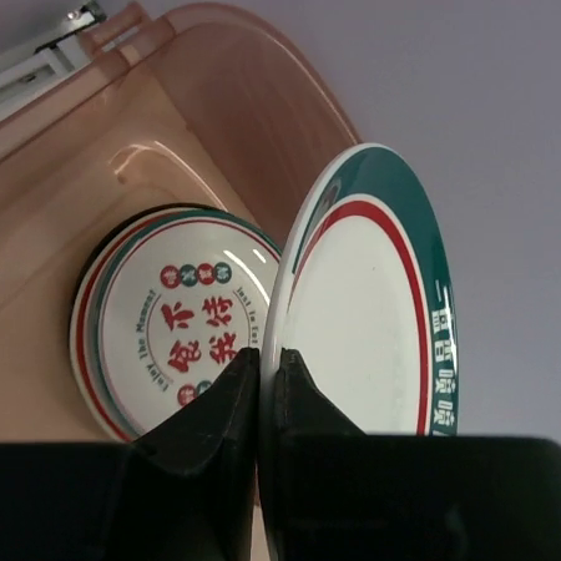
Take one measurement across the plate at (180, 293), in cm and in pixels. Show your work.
Physical span ~ 18.8 cm
Edges: (79, 380), (259, 232)
Apparent span = sqrt((259 - 79)**2 + (380 - 232)**2) = 233 px
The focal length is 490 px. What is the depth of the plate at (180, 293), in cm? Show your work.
Distance from the camera = focal length * physical span / apparent span = 490 * 18.8 / 233 = 39.5 cm
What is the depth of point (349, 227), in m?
0.202
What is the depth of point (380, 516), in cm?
3.1
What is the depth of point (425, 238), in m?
0.249
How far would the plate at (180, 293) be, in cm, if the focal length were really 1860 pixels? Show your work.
Distance from the camera = focal length * physical span / apparent span = 1860 * 18.8 / 233 = 150.1 cm
